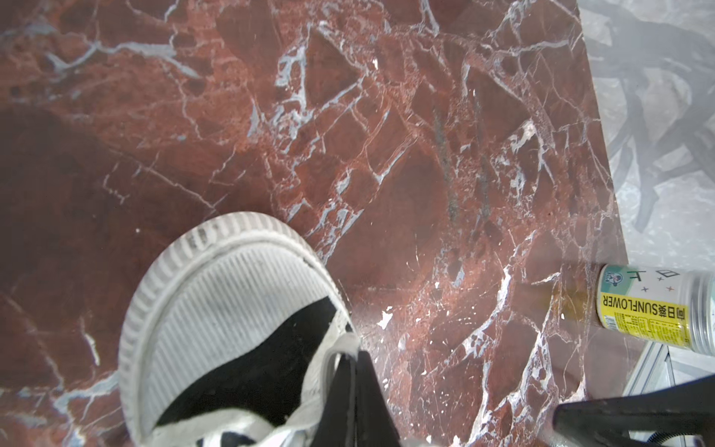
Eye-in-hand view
<question>What's the range from the camera to the spot at (545, 175)?</question>
<answer>10.8 in from the camera.</answer>
<question>Give the 3D distance separating the spot at (385, 223) and the spot at (558, 257).</question>
<answer>Estimated: 9.3 in.</answer>
<question>How far does the spot at (234, 108) lie from the point of view of this shot?</question>
<answer>About 5.2 in.</answer>
<question>How far does the camera sit from the spot at (631, 282)?</question>
<answer>Maybe 11.8 in.</answer>
<question>What's the distance between the spot at (545, 175) and the spot at (112, 121)?</question>
<answer>Around 14.0 in, point to point.</answer>
